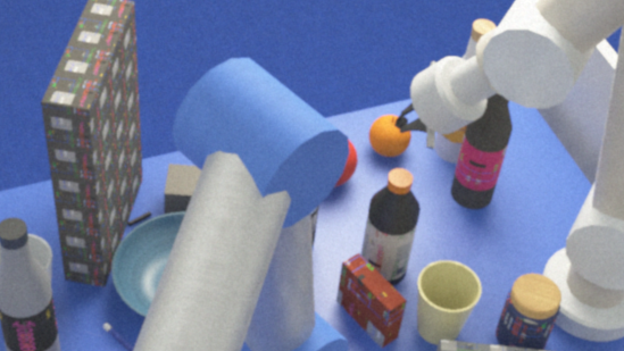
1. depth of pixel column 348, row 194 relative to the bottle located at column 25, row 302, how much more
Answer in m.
0.33 meters
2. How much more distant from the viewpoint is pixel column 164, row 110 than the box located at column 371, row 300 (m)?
1.59 meters
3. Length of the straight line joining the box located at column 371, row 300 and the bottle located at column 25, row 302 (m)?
0.40 meters
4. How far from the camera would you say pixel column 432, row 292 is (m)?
1.42 meters
